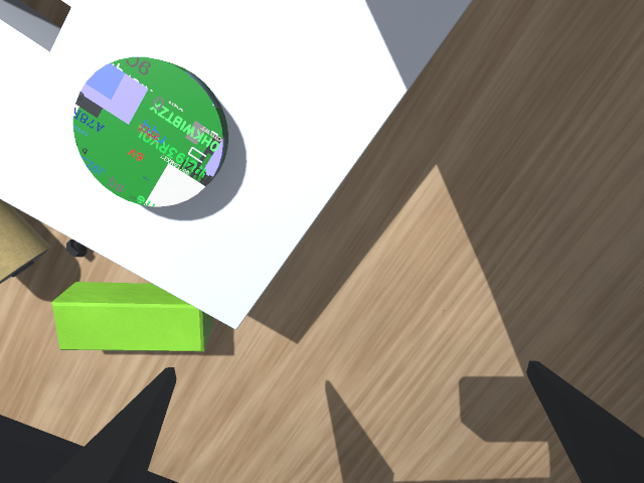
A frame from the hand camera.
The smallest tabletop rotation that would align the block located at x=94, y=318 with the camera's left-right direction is 3 degrees.
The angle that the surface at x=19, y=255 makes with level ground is 50 degrees.
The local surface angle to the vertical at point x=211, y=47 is 90 degrees.
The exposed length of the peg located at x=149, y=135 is 1.3 cm.
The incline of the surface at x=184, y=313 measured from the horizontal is 1 degree.
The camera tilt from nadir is 19 degrees.
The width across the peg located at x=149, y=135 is 5.1 cm.
